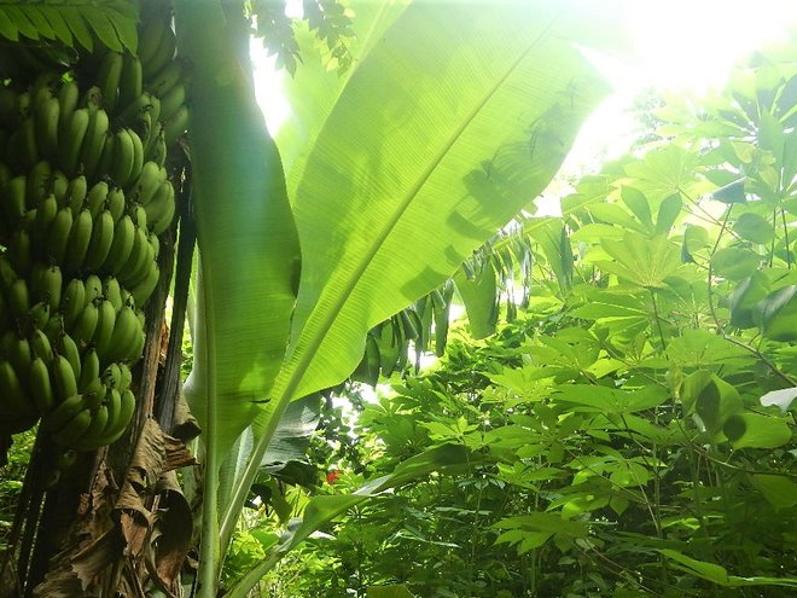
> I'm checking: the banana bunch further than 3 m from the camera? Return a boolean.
false
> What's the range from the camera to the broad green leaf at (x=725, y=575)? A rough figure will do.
Approximately 1.8 m.
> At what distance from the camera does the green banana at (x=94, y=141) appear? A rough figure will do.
It's 1.7 m away.
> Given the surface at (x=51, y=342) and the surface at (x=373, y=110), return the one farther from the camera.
The surface at (x=373, y=110), by depth.
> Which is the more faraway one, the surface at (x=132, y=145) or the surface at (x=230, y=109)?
The surface at (x=230, y=109) lies farther out.
